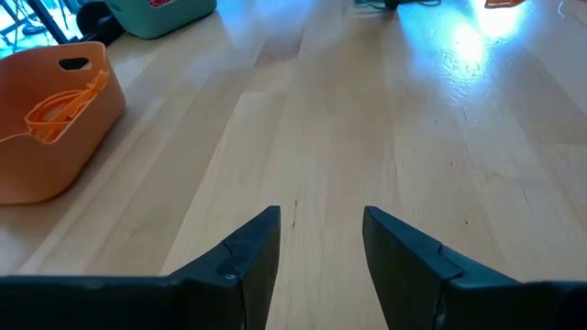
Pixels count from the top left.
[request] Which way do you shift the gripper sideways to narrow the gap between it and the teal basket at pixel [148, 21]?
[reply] left
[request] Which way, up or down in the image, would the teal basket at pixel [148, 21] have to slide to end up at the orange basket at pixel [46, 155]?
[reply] down
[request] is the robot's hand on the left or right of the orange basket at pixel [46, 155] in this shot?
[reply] right
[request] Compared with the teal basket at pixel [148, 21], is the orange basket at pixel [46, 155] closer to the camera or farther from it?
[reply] closer
